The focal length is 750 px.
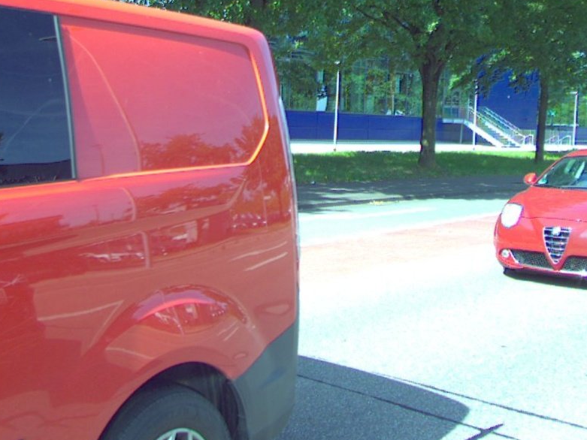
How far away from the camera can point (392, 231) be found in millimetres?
12679

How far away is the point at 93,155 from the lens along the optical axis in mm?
2227

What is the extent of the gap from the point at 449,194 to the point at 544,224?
12678 mm

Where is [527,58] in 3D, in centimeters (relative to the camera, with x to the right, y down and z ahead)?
(1049, -735, 3716)

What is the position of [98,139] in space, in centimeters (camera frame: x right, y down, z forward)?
(-61, -24, 229)

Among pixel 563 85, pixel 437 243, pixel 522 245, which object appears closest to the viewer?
pixel 522 245

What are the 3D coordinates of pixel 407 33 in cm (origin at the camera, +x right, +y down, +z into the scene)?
(385, -628, 2684)

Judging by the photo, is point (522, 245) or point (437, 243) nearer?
point (522, 245)

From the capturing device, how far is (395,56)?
1217 inches

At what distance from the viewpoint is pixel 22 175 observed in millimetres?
1982

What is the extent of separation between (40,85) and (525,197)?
7.83 metres

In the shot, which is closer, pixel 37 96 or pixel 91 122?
pixel 37 96

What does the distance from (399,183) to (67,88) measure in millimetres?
21123

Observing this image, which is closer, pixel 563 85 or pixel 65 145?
pixel 65 145

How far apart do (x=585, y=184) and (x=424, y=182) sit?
1336 cm

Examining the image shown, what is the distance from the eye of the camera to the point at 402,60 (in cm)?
2729

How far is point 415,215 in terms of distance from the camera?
50.9ft

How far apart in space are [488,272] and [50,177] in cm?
756

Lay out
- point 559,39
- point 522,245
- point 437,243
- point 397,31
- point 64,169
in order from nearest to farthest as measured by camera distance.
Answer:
point 64,169 < point 522,245 < point 437,243 < point 397,31 < point 559,39

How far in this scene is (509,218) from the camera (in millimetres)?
9014

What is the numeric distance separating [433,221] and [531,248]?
5.47 metres

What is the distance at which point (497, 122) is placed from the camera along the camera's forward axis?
66.2m

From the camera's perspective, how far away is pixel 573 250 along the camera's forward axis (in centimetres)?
850
